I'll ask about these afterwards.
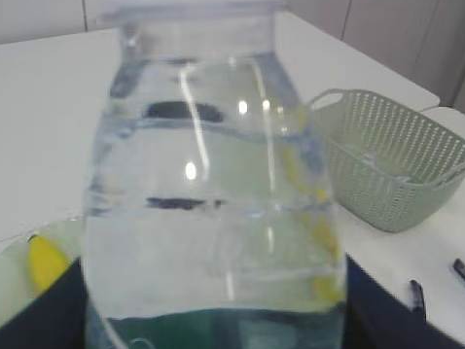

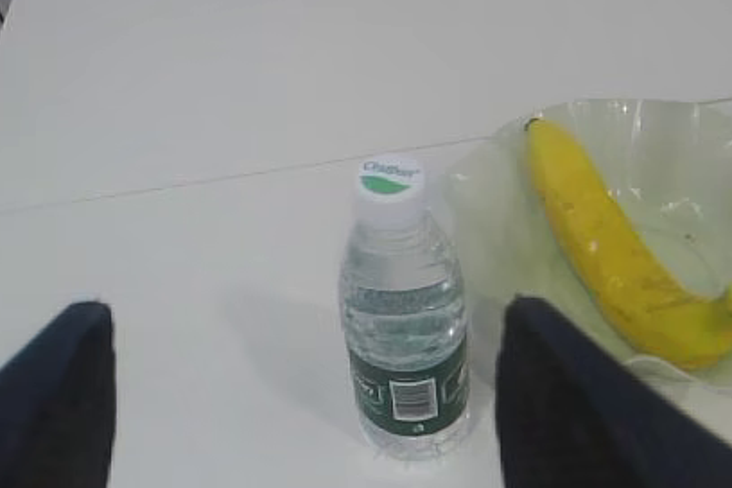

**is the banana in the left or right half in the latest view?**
Right.

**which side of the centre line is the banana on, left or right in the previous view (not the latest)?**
Left.

